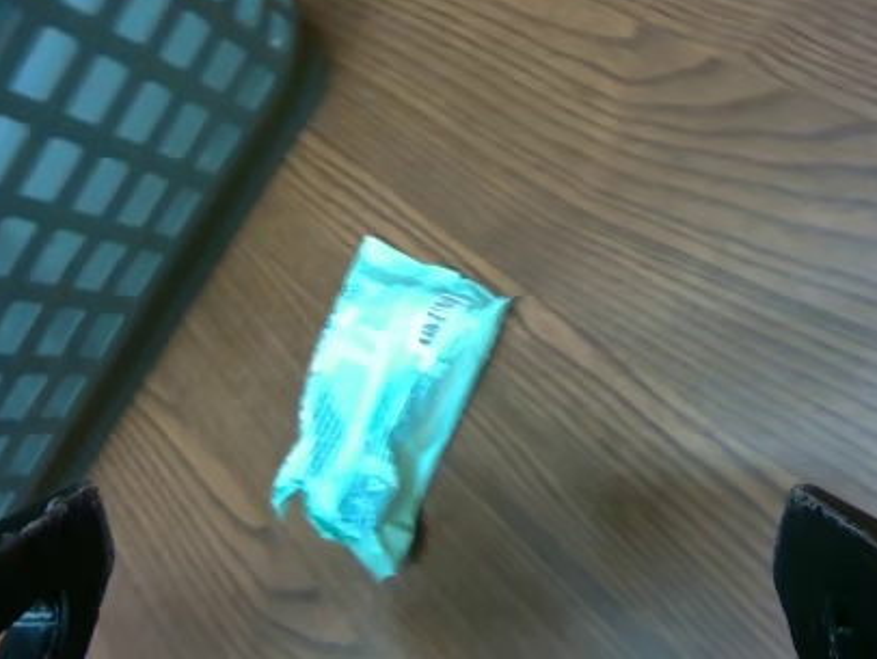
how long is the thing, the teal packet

about 12.1 centimeters

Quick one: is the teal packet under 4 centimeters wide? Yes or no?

no

